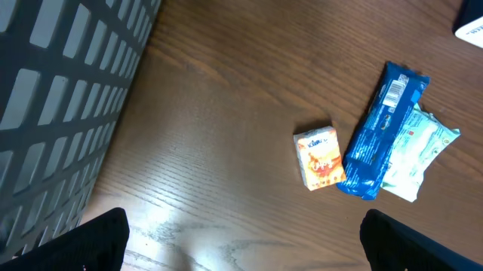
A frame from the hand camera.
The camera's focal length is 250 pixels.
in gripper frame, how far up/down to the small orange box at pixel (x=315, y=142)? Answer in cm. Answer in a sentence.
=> It's 7.3 cm down.
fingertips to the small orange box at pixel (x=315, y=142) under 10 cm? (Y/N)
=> N.
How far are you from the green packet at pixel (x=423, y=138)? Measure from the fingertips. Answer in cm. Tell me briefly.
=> Around 33.6 cm, I'd say.
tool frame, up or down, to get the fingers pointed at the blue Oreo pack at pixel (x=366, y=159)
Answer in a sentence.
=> Go down.
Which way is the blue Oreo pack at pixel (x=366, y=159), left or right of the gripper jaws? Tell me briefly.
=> Looks like right.
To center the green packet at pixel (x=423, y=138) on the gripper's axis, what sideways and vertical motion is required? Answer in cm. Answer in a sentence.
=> It's 24.2 cm right and 7.4 cm down in the gripper's frame.
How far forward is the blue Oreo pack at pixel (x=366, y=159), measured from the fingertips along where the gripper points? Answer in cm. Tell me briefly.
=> 21.2 cm.
